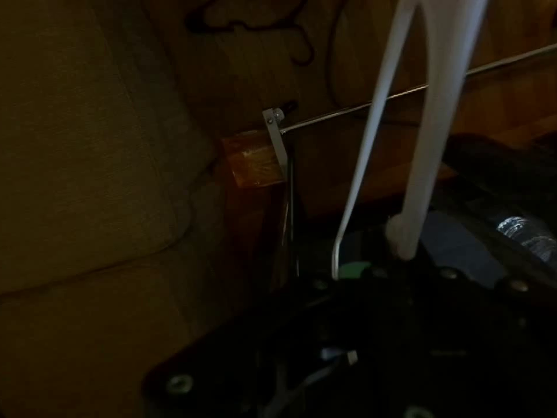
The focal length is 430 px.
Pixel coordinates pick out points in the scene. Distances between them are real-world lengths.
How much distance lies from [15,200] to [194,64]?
0.531m

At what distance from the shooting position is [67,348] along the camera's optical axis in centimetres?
75.8

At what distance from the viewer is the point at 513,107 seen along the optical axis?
1011 millimetres

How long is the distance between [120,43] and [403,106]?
0.649m

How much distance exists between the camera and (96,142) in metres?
0.629

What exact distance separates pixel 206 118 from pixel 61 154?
48.2cm

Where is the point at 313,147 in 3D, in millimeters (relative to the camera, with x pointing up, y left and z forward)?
(157, -88, 1073)

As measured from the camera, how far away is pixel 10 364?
77.9 cm

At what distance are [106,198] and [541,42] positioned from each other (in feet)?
3.278

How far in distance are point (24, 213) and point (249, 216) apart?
21.14 inches

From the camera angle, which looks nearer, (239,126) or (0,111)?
(0,111)

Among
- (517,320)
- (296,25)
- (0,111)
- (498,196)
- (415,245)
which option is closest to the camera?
(517,320)

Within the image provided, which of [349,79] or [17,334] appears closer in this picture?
[17,334]

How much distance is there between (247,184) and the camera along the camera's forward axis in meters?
1.100

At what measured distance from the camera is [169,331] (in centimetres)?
73.1

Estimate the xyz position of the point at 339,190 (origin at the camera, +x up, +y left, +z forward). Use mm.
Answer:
(50, -161, 1105)

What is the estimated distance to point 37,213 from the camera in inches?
26.24

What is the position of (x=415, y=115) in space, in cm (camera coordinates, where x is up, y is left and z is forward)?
(23.2, -33.9, 102.9)

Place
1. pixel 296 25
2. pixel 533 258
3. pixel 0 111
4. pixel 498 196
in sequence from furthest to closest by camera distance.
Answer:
pixel 296 25 → pixel 0 111 → pixel 498 196 → pixel 533 258

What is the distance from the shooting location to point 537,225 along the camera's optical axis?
40.0 centimetres

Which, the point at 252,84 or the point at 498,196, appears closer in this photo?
the point at 498,196

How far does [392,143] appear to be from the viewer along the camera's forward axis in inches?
41.57

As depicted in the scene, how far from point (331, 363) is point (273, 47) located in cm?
98.0
